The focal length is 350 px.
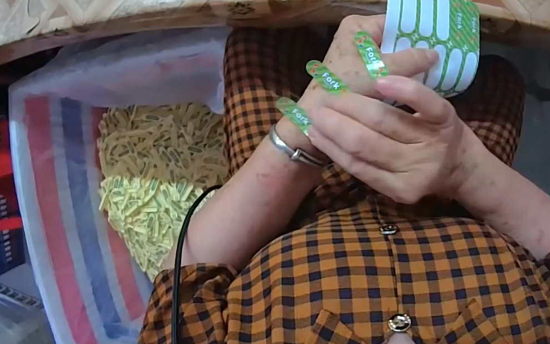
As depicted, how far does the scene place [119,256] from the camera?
107.8 centimetres

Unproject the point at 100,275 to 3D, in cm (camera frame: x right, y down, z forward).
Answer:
(-55.7, 33.2, 97.0)

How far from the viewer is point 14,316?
109.5 centimetres

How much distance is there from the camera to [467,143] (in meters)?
0.24

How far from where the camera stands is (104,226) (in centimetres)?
103.8

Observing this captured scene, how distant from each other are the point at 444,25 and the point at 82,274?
41.30 inches

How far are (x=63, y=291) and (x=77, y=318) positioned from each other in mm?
99

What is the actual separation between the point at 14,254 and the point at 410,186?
5.748 feet

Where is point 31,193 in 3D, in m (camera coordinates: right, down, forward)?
(-0.629, 0.058, 0.730)

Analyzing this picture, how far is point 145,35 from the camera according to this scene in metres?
0.64

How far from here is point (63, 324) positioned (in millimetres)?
750

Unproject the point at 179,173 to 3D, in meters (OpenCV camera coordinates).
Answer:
(-0.291, 0.006, 1.026)

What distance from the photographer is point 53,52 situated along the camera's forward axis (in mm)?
1100

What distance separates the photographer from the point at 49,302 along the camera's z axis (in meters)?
0.73

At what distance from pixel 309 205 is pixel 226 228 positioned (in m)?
0.13

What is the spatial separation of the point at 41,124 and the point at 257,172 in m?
0.83

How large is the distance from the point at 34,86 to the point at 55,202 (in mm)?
330

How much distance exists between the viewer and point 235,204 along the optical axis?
0.970 feet
